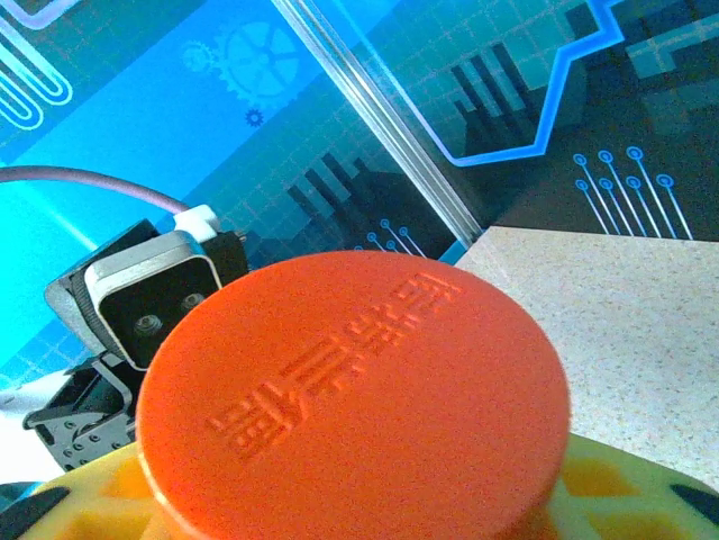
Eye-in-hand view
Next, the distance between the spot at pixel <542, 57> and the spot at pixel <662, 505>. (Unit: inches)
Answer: 20.4in
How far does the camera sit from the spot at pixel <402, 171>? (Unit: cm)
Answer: 84.7cm
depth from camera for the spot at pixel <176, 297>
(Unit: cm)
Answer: 16.4cm
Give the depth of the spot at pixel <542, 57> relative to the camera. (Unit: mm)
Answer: 474mm
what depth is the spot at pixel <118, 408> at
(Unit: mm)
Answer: 255mm
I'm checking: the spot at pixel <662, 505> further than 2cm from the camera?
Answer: yes
